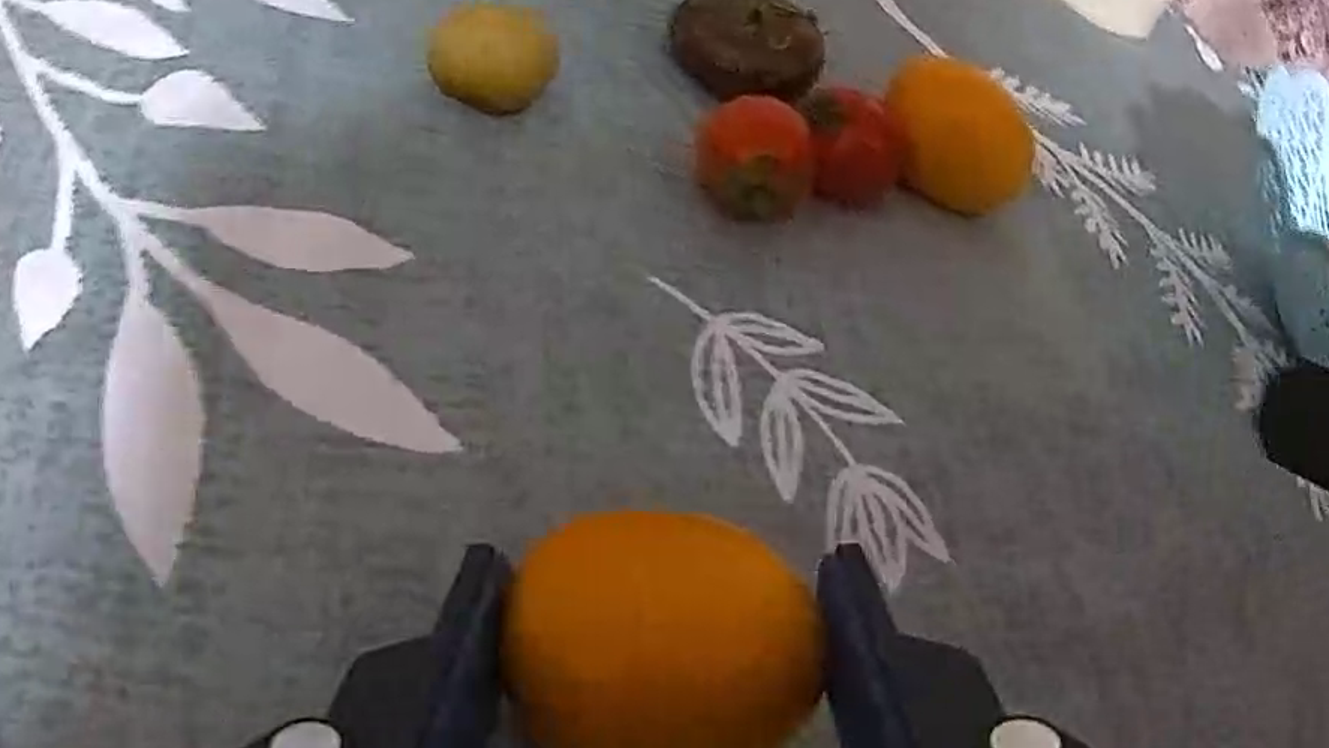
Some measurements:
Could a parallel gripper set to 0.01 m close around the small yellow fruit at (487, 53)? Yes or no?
No
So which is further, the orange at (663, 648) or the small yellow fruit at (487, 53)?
The small yellow fruit is the farther one.
